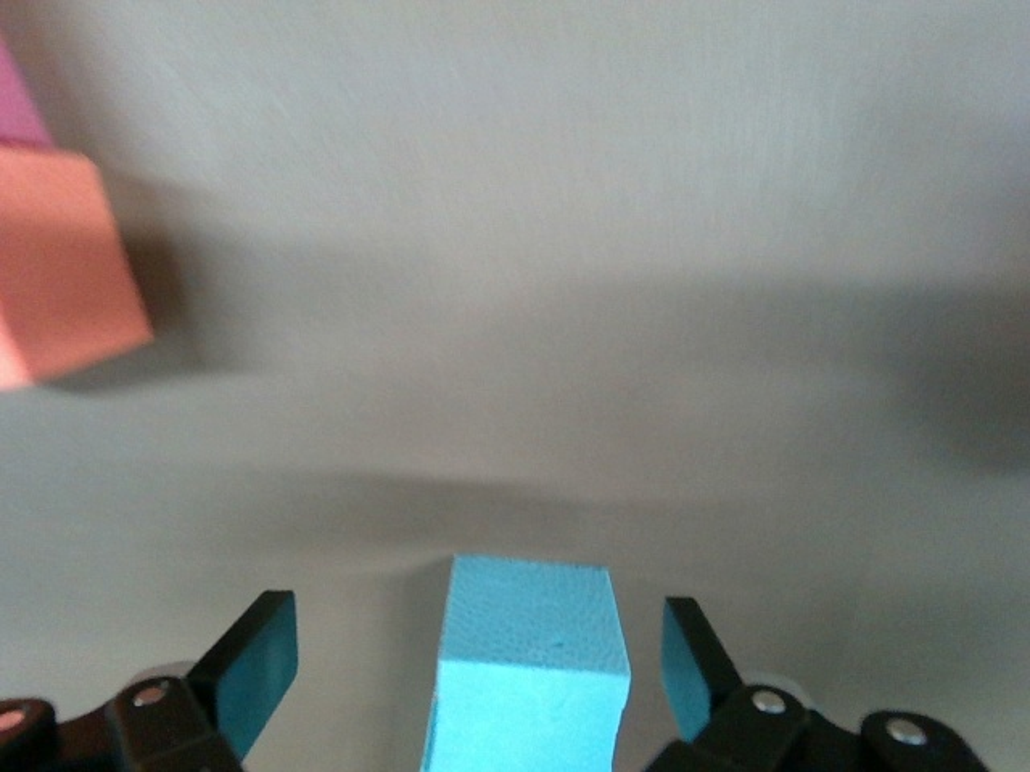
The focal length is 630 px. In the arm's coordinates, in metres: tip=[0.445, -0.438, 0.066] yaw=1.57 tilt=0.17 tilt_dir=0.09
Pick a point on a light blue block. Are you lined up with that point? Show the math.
Light blue block: at (530, 660)
Going straight down, the gripper lands at: (489, 508)
Error right in the picture: about 0.013 m
Error up in the picture: about -0.026 m
Picture right, in the arm's axes = (cos(yaw), sin(yaw)) = (cos(1.57), sin(1.57)) = (0.001, 1.000)
Picture up, in the arm's axes = (-sin(yaw), cos(yaw)) = (-1.000, 0.001)
Move = error right * picture right + error up * picture up = 0.013 * (0.001, 1.000) + (-0.026) * (-1.000, 0.001) = (0.026, 0.013) m
Goal = tip + move = (0.445, -0.438) + (0.026, 0.013) = (0.471, -0.425) m
Distance to move = sqrt(0.026^2 + 0.013^2) = 0.029 m
Lined up (within 0.02 m)? 0.029 >= 0.02, so no
